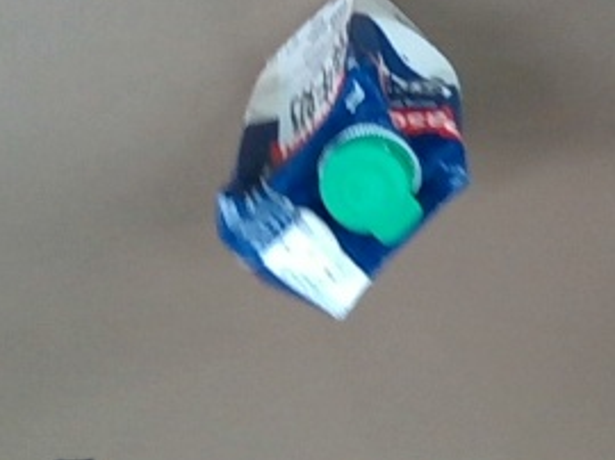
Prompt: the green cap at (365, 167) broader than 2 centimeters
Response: yep

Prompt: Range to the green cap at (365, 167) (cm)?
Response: 29

